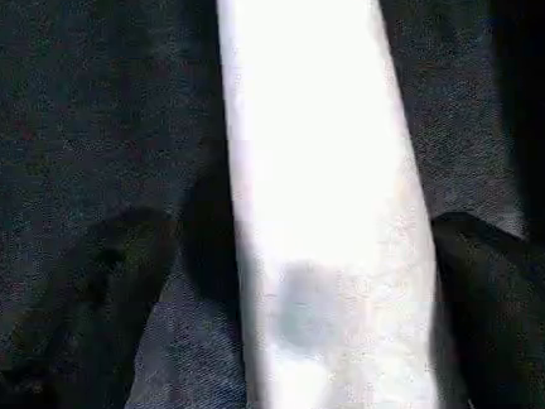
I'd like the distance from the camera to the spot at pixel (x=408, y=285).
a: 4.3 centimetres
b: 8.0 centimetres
b
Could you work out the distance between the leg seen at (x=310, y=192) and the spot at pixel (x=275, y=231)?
0.9 centimetres.
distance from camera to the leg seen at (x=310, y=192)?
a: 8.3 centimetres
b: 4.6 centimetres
a
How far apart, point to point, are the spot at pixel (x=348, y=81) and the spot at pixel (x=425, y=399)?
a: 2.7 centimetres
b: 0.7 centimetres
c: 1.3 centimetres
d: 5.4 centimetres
d
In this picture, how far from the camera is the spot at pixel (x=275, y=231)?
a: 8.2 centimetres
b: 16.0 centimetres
a
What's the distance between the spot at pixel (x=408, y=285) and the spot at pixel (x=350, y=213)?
1.5 centimetres.
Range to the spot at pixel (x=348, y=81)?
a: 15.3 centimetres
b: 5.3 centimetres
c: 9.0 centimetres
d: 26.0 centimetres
c
